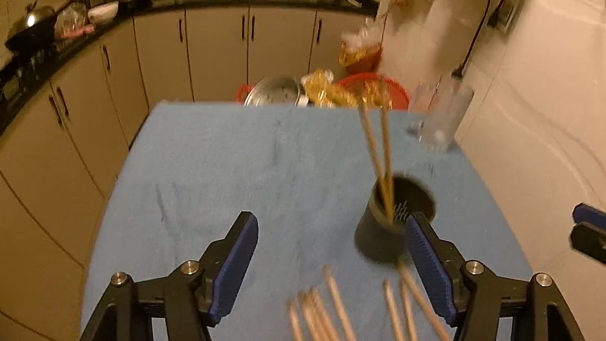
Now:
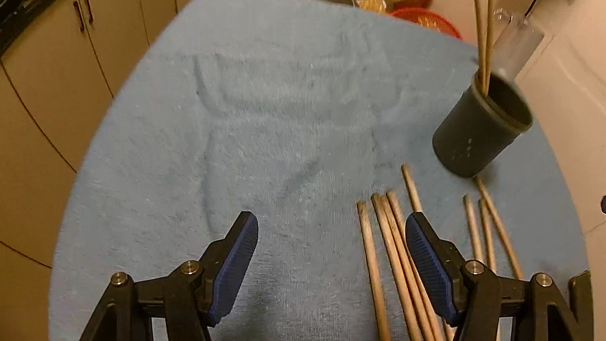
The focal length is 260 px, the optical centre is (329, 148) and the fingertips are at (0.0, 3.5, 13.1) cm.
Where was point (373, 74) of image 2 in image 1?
[302, 181]
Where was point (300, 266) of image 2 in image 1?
out of view
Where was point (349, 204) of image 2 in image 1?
[280, 302]
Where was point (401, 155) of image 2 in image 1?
[324, 256]
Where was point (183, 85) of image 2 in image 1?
[150, 215]
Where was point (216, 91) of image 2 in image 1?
[175, 218]
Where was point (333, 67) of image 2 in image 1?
[267, 182]
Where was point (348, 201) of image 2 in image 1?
[279, 299]
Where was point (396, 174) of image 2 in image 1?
[319, 273]
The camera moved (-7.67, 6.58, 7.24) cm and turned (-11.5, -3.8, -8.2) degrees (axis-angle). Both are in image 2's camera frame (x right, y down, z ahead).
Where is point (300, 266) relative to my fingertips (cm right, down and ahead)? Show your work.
In image 1: out of view, so can't triangulate
Depth by eye ~ 18.1 cm
Right of the camera ~ -2.2 cm
Down from the camera ~ 8.9 cm
From the fingertips = (right, down, depth) - fingertips = (-2.2, 8.9, 18.1) - (0.0, 3.5, 13.1) = (-2.2, 5.4, 5.0) cm
Is that point where the fingertips would close? no
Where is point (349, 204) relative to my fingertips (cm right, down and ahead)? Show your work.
In image 1: (280, 302)
Lens distortion: too large to triangulate
Depth by eye ~ 22.0 cm
Right of the camera = (x - centre x) * depth / focal length = (349 - 329) * 22.0 / 260 = 1.7 cm
Down from the camera = (y - centre y) * depth / focal length = (204 - 148) * 22.0 / 260 = 4.7 cm
From the fingertips = (right, down, depth) - fingertips = (1.7, 4.7, 22.0) - (0.0, 3.5, 13.1) = (1.7, 1.2, 8.9) cm
Is that point where the fingertips would close? no
